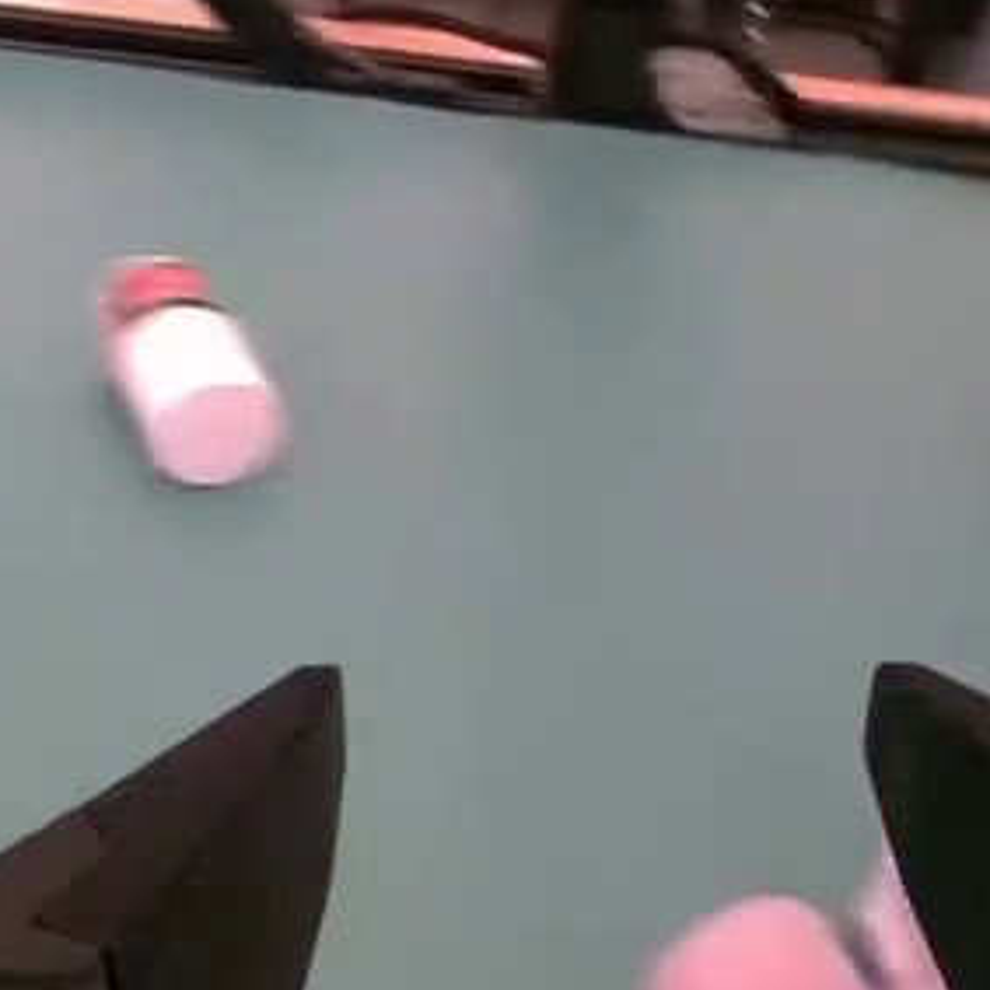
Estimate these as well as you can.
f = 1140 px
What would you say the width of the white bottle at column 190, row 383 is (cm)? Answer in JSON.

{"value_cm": 3.4}

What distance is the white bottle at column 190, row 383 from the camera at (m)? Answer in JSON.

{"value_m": 0.279}

